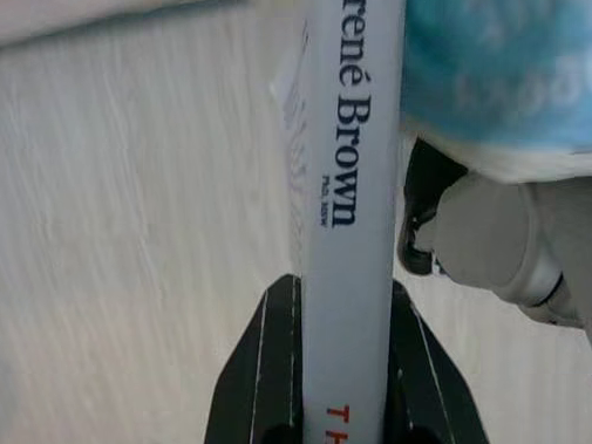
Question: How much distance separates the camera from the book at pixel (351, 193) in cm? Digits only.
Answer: 6.4

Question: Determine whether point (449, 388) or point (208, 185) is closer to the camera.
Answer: point (449, 388)

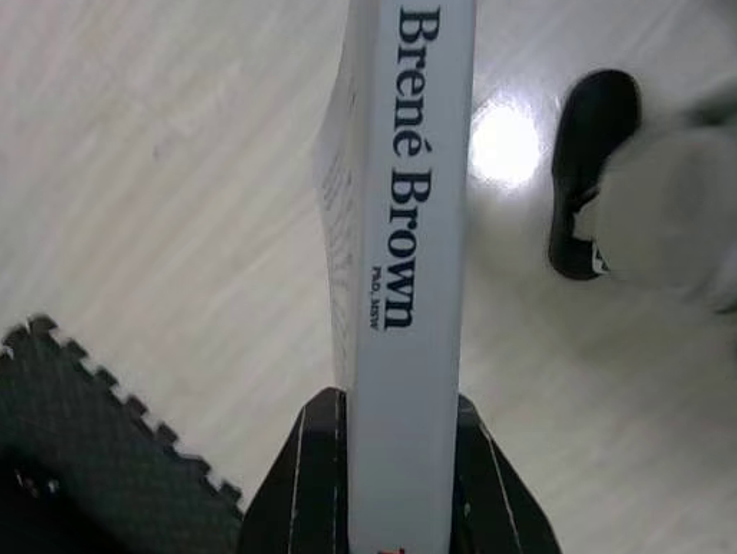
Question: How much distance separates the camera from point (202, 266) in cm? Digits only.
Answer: 66.9

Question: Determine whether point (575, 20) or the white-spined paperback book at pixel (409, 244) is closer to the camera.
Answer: white-spined paperback book at pixel (409, 244)

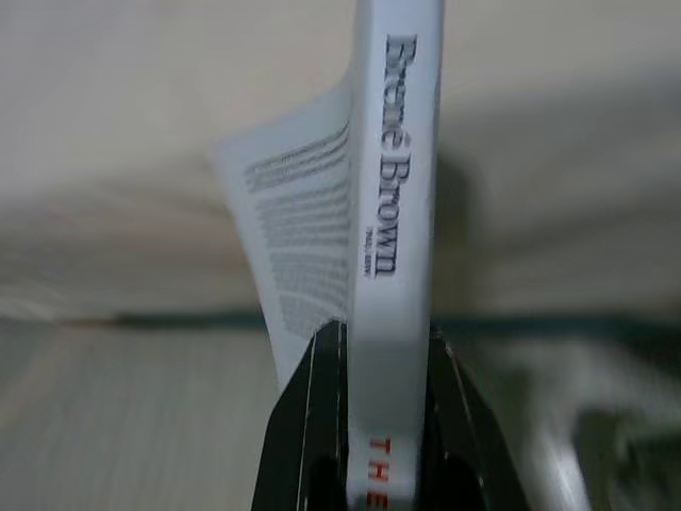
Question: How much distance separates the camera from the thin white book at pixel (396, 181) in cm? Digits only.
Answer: 6.6

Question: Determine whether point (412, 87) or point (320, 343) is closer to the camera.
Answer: point (412, 87)

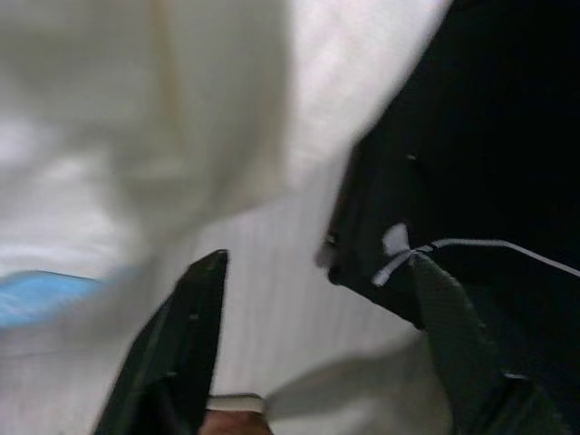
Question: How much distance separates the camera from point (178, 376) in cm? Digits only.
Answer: 7.0

